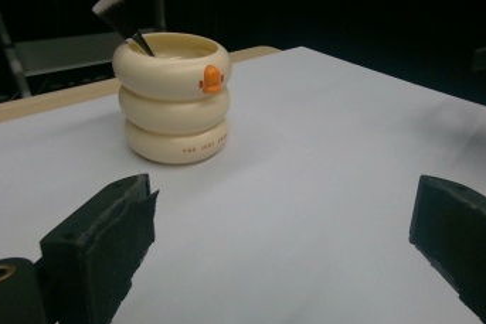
**the cup how wide
A. 58 millimetres B. 99 millimetres**
B. 99 millimetres

